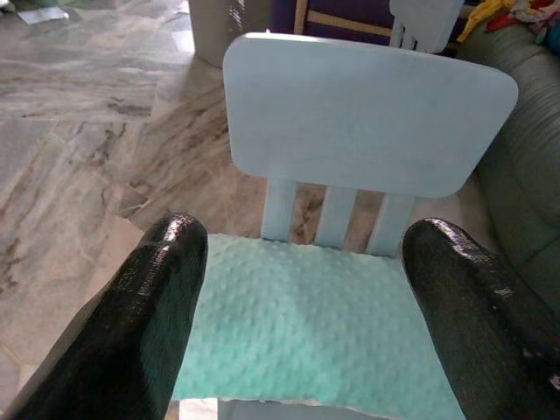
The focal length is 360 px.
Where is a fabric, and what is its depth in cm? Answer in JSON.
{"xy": [298, 321], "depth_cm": 45.6}
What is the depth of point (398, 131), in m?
0.457
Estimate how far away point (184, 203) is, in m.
1.056
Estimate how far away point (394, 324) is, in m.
0.469
